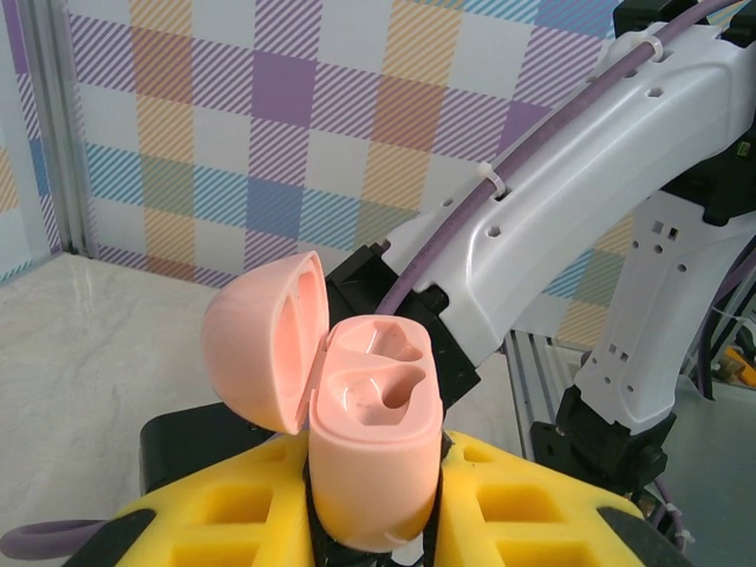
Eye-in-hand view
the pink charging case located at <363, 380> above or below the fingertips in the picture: above
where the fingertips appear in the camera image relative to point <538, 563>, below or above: above
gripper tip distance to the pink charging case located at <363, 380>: 2.5 centimeters
